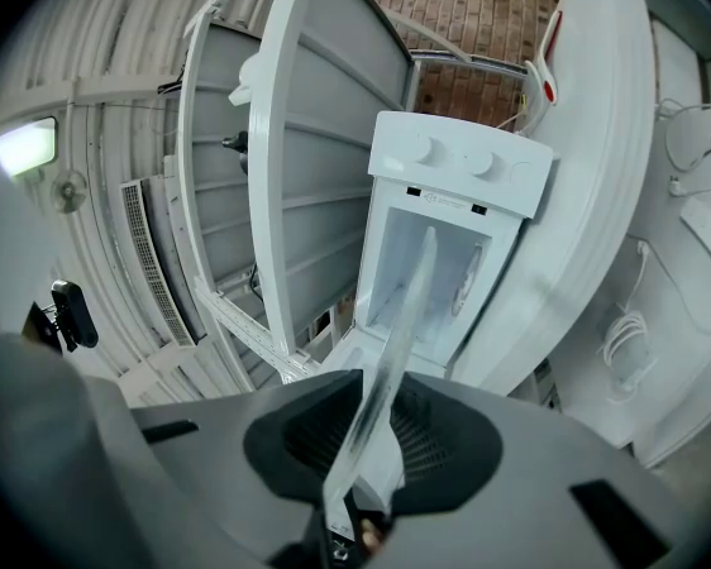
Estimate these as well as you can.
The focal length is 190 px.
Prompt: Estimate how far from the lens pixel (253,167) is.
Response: approximately 0.251 metres

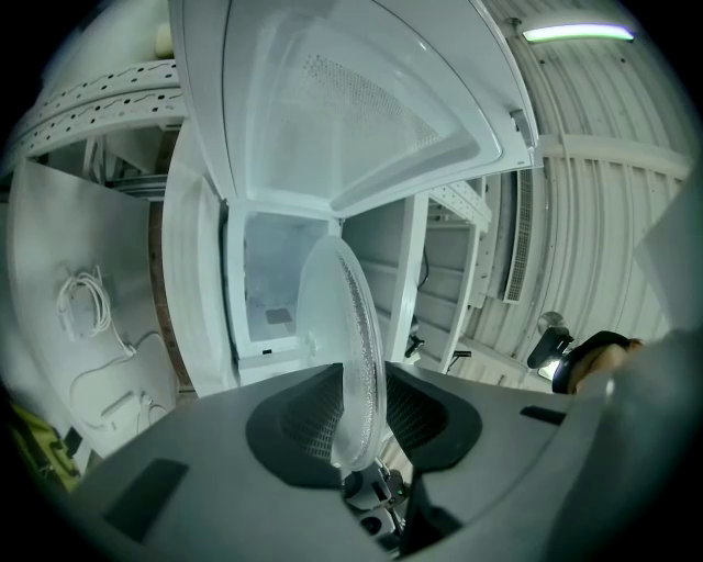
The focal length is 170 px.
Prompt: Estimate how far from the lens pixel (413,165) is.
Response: approximately 0.144 metres

